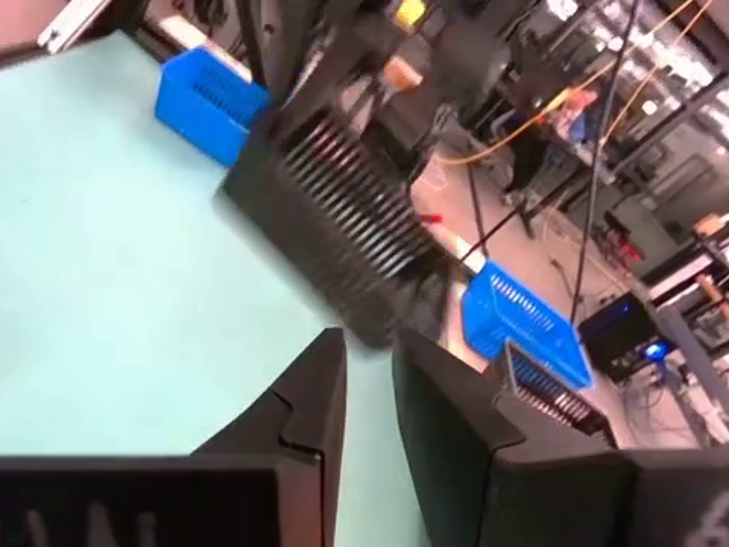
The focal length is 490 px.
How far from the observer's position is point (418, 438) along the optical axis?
0.287 ft

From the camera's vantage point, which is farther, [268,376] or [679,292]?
[679,292]

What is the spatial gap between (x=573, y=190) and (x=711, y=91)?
118.5cm

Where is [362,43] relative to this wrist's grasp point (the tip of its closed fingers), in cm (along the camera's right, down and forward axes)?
(-0.5, -13.9, 15.1)

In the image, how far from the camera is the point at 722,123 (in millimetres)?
3965

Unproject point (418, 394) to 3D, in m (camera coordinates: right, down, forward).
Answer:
(0.009, 0.021, 0.087)

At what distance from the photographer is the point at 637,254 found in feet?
14.402

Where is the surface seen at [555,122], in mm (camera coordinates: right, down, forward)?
(1466, -1169, 3902)

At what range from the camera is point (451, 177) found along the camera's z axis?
3.918 meters

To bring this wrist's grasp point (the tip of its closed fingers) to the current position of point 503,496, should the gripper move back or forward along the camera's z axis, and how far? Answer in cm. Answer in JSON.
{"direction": "back", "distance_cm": 5.2}

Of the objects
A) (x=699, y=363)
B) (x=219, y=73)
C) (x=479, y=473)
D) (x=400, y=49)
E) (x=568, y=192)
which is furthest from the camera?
(x=568, y=192)

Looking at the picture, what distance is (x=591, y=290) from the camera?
407.5 centimetres

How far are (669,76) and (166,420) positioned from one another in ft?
15.000

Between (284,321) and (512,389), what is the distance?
21.1 centimetres

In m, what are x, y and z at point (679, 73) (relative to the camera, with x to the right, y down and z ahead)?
(2.363, -1.502, 3.831)

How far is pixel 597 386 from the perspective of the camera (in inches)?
124.95

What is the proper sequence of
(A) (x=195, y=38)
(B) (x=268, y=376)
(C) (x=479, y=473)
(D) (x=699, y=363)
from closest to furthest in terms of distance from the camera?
(C) (x=479, y=473) → (B) (x=268, y=376) → (A) (x=195, y=38) → (D) (x=699, y=363)

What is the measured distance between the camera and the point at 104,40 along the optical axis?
55.0cm

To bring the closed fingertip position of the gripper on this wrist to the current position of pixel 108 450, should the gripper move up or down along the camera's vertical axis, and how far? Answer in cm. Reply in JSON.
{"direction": "down", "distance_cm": 8.4}

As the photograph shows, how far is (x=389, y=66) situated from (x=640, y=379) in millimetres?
3955

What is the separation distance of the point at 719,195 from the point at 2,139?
4.865 m

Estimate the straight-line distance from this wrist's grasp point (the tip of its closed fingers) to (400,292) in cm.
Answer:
13.4

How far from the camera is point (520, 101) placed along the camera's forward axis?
3.838m

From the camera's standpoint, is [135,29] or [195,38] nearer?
[135,29]

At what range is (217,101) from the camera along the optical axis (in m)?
0.584

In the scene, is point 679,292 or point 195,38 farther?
point 679,292

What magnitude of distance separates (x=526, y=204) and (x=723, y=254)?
1.439 meters
